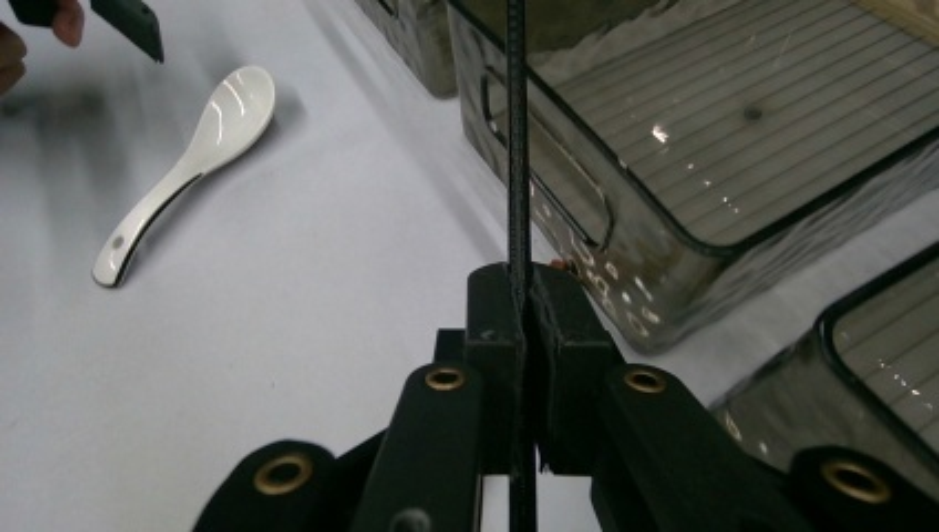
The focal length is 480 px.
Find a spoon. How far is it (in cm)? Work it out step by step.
Position in the image: (240, 107)
Edges: (100, 284), (267, 75)
Size in the image = sqrt((267 - 100)^2 + (284 - 75)^2) = 268 px
Physical size ≈ 13.3 cm
Distance = focal length * physical size / size in the image = 480 * 13.3 / 268 = 23.8 cm
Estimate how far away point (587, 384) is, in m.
0.074
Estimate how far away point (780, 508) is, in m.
0.048
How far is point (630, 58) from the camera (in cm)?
27.2
